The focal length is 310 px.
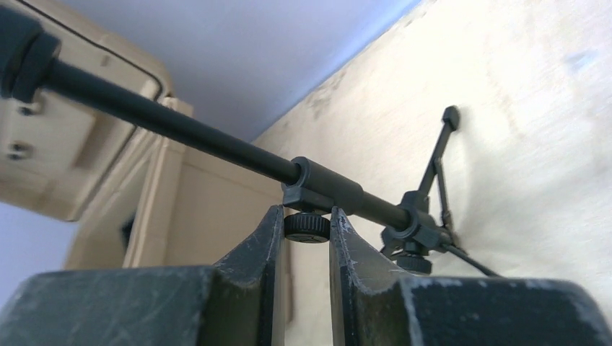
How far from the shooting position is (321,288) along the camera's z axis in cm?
31.9

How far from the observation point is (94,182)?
0.50m

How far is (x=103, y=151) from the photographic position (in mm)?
452

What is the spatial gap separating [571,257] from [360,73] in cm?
29.0

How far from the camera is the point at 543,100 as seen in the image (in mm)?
222

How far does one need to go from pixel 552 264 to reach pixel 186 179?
0.29 m

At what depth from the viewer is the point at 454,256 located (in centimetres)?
23.1

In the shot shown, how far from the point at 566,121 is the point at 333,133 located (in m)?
0.23

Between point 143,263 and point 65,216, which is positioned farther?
point 65,216

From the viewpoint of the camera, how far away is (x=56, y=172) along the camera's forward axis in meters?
0.50

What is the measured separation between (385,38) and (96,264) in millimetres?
610

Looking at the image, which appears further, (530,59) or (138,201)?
(138,201)

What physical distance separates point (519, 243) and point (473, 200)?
0.04 metres

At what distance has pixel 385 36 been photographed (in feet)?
1.25

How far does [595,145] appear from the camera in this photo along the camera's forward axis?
191 mm

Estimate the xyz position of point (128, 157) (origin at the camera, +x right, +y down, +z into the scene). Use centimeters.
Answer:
(-24.0, -2.6, 40.7)

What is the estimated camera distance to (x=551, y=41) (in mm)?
232

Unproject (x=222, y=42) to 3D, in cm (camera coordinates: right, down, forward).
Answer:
(-11.9, -18.0, 41.4)

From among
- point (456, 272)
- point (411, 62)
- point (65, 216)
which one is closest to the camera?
point (456, 272)

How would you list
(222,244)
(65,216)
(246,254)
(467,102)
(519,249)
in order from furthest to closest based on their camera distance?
1. (65,216)
2. (222,244)
3. (467,102)
4. (519,249)
5. (246,254)

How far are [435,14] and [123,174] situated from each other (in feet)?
1.44

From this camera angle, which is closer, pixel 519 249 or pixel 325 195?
pixel 325 195

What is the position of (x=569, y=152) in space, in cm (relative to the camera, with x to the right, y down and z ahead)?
(16.6, -1.6, 20.0)
